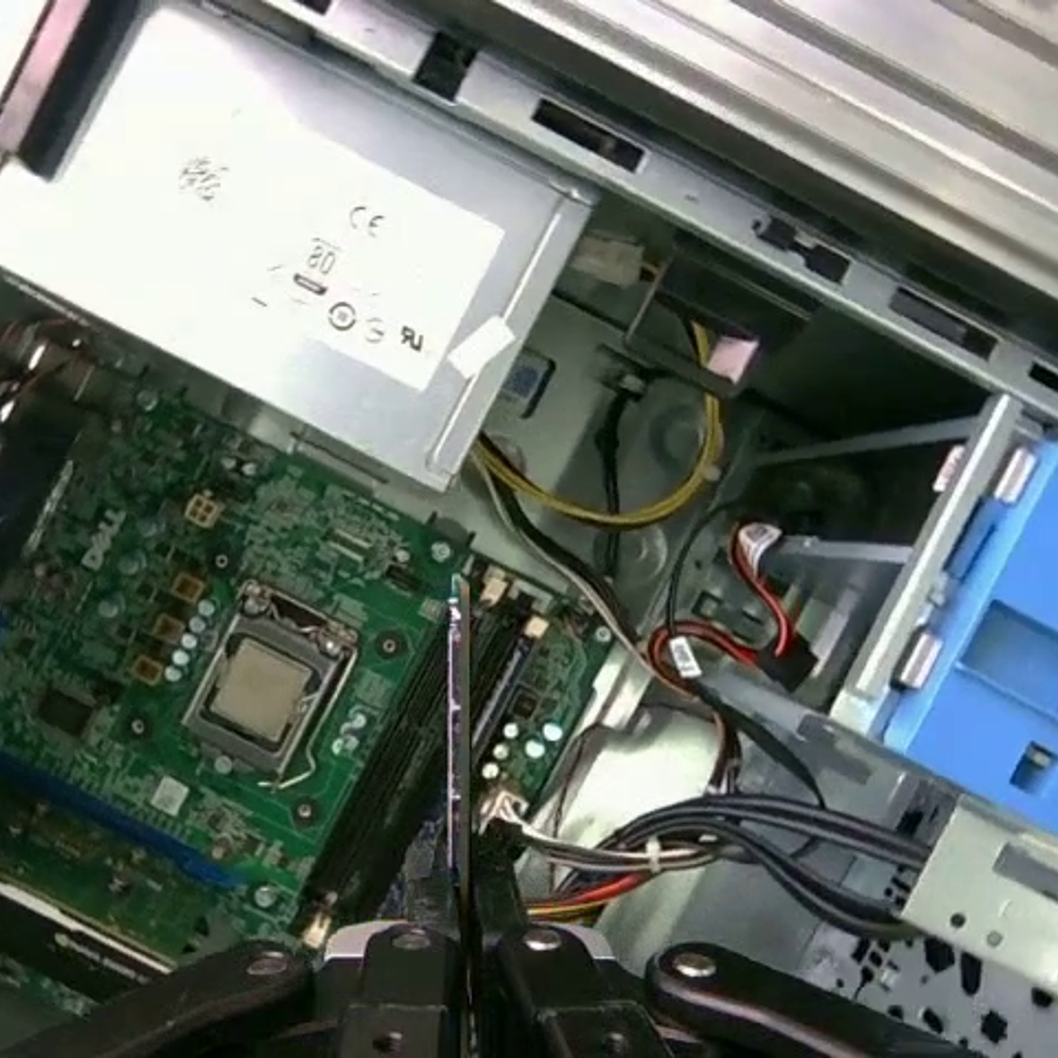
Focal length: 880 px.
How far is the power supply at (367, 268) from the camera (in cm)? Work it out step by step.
Real size ≈ 11.4 cm
Edges: (88, 125), (519, 347)
Size in pixels = √((519 - 88)² + (347 - 125)²) = 485 px
Distance = focal length · real size / size in pixels = 880 · 11.4 / 485 = 20.7 cm
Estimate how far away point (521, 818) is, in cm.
32.5
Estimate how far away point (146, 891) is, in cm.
31.1
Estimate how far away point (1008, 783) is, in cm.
19.7
